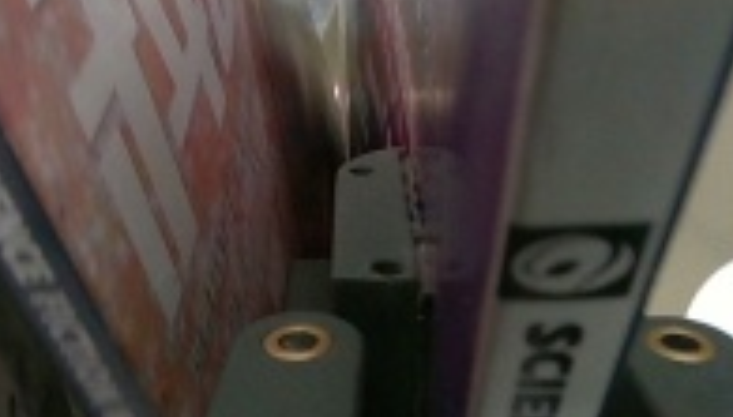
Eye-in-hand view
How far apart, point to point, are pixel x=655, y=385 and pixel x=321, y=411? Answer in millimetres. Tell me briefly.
roughly 29 mm

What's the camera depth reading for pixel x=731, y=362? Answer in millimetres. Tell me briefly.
The depth is 72 mm.

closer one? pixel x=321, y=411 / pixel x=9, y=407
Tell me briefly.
pixel x=321, y=411

